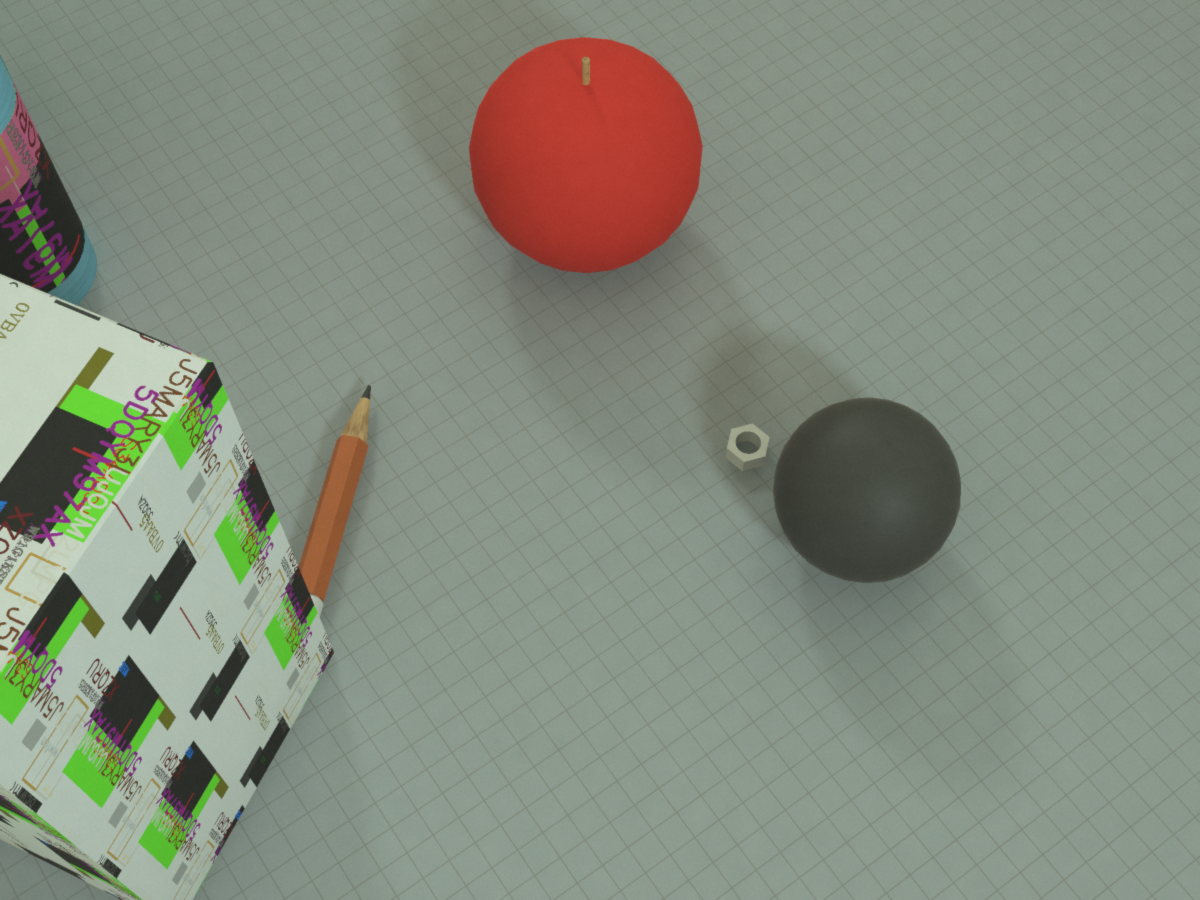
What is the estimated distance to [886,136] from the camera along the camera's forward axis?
56.3 cm

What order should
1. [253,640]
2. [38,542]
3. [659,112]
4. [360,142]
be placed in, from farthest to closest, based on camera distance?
1. [360,142]
2. [659,112]
3. [253,640]
4. [38,542]

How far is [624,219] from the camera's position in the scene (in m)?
0.484

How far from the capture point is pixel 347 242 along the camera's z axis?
53.8 cm

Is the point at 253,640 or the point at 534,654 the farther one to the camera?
the point at 534,654

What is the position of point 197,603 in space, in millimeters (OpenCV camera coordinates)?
(-95, 36, 353)

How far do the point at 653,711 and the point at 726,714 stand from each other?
22mm

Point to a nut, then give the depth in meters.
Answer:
[749,436], 0.498 meters

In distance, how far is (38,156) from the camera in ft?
1.559

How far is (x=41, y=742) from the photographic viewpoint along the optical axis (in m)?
0.306

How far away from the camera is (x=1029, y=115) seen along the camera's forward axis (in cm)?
56.9

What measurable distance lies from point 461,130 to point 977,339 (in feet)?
0.672

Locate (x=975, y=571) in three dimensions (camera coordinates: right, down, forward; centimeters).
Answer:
(12.0, 3.9, 47.9)

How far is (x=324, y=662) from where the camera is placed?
458 millimetres

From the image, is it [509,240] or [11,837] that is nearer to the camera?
[11,837]

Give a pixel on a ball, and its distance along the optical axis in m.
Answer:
(867, 490), 0.432 m

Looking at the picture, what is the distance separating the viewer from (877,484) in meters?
0.432

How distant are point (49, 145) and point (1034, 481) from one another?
375mm

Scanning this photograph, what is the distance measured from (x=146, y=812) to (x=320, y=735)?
0.085 m
